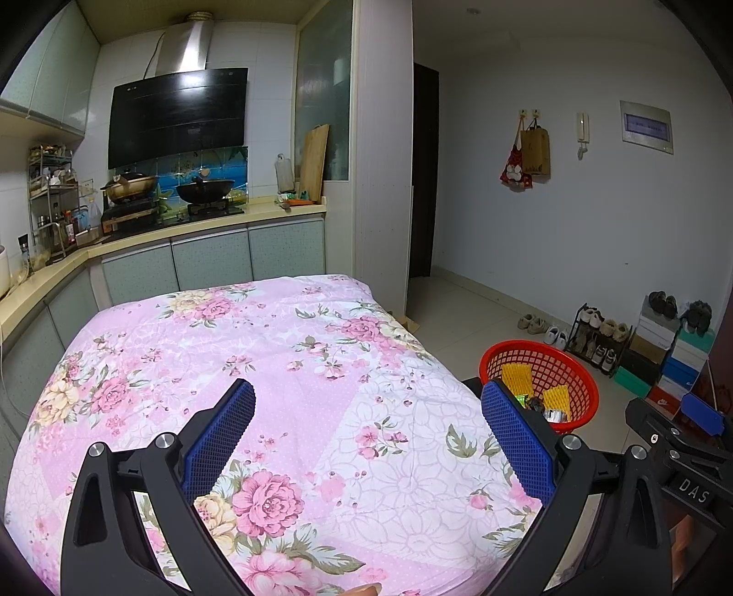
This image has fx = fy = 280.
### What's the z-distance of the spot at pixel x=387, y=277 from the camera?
134.2 centimeters.

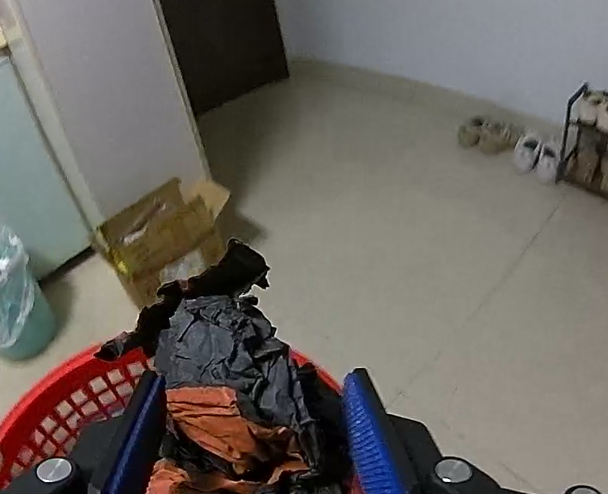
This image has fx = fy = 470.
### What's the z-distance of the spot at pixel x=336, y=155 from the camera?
165.6 centimeters.

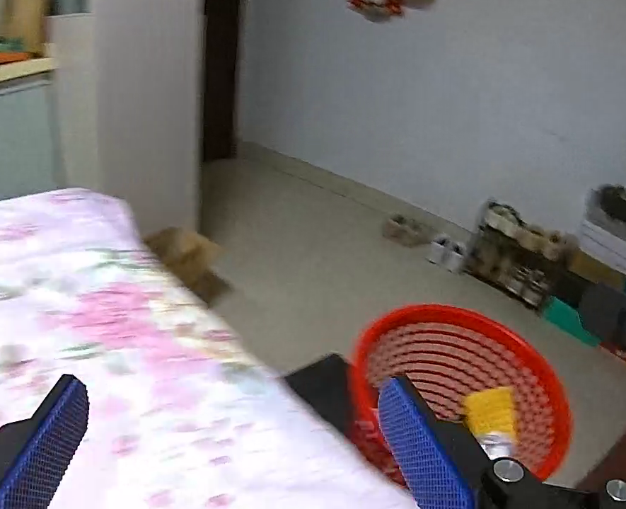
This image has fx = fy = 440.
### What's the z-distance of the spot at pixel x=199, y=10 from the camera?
99.6 centimeters.

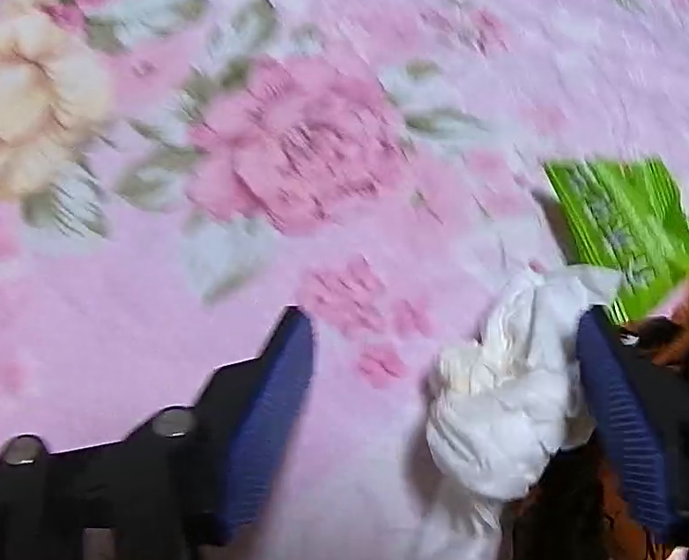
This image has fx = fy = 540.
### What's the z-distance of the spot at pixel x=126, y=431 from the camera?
13.1 centimeters.

